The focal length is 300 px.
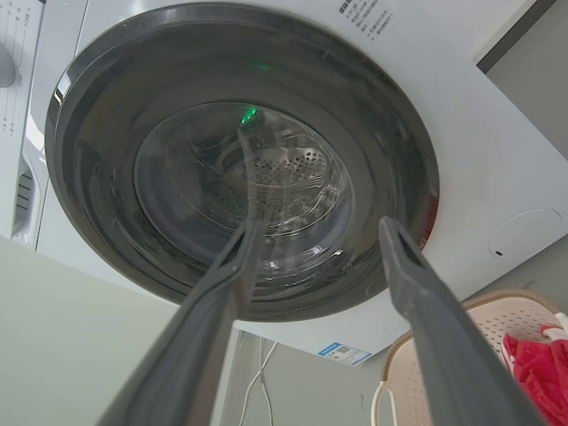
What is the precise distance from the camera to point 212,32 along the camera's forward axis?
0.900 feet

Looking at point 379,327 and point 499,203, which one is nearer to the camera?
point 499,203

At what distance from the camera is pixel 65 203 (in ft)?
1.37

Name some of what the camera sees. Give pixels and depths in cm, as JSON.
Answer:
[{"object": "basket", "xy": [494, 317], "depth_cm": 40.8}]

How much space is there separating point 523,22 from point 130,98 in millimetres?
1006

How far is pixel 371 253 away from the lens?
43.4 centimetres

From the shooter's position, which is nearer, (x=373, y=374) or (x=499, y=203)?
(x=499, y=203)

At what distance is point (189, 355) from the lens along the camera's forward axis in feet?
0.23

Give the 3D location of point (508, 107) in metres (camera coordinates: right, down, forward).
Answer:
(0.270, -0.127, 0.328)

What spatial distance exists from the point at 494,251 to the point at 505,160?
0.591 ft

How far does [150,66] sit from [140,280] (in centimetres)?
33.4

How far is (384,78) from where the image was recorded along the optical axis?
0.29 metres

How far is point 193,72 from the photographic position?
30.9 centimetres

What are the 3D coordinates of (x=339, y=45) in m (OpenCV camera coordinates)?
(0.051, -0.157, 0.273)

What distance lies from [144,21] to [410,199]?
1.107ft

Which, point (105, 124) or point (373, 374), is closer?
point (105, 124)

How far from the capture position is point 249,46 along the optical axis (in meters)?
0.28

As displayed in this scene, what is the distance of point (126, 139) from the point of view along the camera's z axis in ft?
1.22
